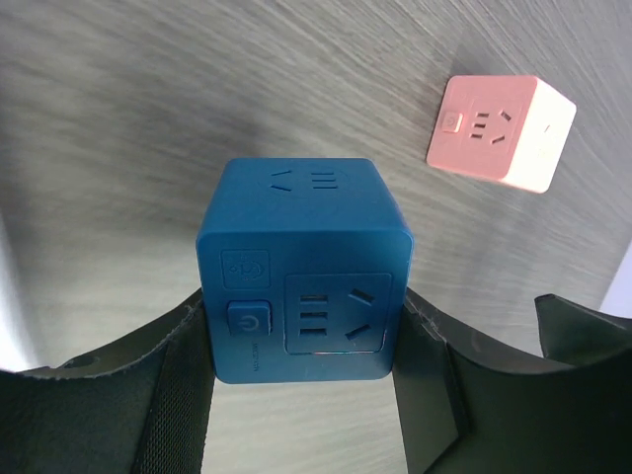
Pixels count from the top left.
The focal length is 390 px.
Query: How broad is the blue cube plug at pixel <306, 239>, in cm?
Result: 5.6 cm
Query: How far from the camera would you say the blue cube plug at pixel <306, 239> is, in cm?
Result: 9.9 cm
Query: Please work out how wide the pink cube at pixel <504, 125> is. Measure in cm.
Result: 8.2 cm
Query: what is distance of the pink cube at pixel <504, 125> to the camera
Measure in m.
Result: 0.220 m
